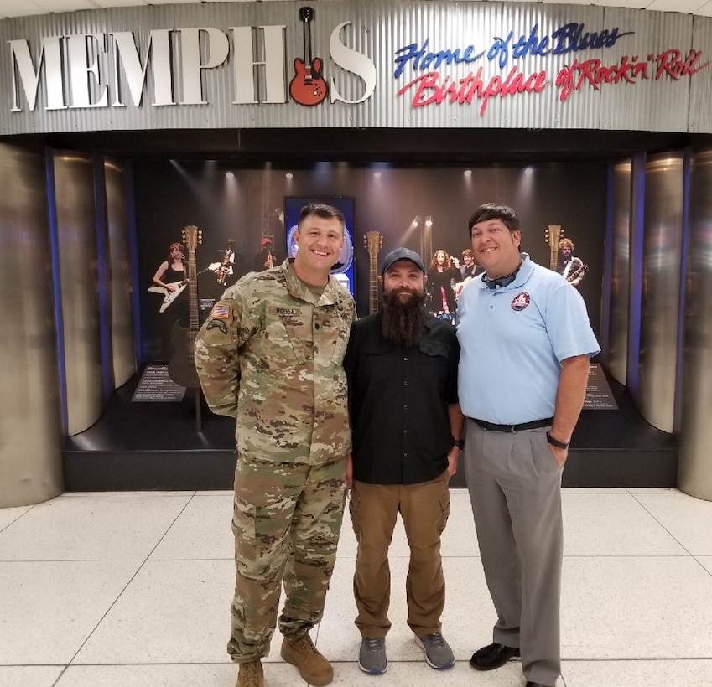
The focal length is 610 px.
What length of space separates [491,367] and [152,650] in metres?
1.76

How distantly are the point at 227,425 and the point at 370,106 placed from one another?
95.8 inches

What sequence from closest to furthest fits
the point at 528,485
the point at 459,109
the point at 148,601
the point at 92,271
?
the point at 528,485 < the point at 148,601 < the point at 459,109 < the point at 92,271

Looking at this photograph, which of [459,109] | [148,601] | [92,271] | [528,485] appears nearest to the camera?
[528,485]

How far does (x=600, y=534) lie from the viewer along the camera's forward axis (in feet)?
11.3

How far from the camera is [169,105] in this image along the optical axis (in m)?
3.50

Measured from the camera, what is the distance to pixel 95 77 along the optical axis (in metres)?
3.49

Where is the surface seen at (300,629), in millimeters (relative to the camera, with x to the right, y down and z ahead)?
(-211, 1094, 2314)

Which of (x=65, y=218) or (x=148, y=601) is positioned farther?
(x=65, y=218)

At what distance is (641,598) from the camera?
2777 mm

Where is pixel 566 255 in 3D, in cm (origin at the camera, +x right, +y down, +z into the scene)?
(165, -69, 475)

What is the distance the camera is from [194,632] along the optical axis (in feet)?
8.36

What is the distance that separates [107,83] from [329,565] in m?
2.95

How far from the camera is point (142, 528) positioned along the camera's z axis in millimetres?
3578

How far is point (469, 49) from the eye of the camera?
3451 mm

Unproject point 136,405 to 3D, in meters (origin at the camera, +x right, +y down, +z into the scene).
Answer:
(-1.67, 0.47, 4.59)

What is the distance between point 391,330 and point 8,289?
2.85 meters

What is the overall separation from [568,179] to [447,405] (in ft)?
10.2

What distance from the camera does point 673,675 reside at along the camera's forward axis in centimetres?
226

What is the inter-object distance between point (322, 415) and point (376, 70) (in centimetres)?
227

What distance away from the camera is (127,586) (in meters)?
2.92

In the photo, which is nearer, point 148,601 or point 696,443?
point 148,601

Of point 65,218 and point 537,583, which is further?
point 65,218
